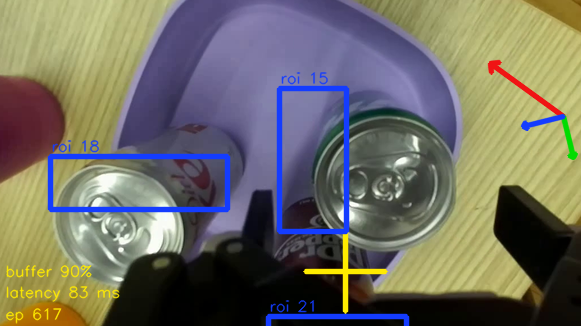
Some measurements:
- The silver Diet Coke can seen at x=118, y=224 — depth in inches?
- 6.6 inches
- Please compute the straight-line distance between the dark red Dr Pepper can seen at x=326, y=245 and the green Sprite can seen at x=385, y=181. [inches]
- 1.8 inches
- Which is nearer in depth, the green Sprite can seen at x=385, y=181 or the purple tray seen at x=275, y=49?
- the green Sprite can
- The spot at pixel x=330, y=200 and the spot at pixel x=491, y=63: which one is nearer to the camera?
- the spot at pixel x=330, y=200
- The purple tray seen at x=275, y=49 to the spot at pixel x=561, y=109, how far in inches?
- 7.1 inches
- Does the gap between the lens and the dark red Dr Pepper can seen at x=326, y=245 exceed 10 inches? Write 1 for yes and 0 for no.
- 0
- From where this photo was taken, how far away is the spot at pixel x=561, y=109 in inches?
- 9.9 inches
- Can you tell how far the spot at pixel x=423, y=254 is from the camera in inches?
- 11.0 inches
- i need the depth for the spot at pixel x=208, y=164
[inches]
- 8.0 inches
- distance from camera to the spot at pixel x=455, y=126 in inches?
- 9.1 inches
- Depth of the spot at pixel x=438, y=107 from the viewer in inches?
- 9.7 inches
